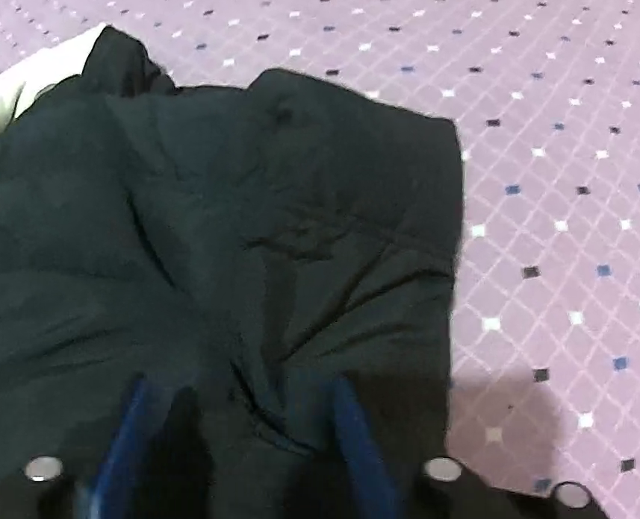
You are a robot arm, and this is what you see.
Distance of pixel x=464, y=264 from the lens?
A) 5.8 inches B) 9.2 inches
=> B
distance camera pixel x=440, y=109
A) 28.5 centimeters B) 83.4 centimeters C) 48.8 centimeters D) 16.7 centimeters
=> A
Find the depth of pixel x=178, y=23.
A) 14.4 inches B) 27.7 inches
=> A
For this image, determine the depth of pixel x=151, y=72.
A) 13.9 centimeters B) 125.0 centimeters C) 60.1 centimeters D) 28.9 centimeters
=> D
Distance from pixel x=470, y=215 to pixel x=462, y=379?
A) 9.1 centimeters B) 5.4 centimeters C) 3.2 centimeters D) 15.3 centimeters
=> A
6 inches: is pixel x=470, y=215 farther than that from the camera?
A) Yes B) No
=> A
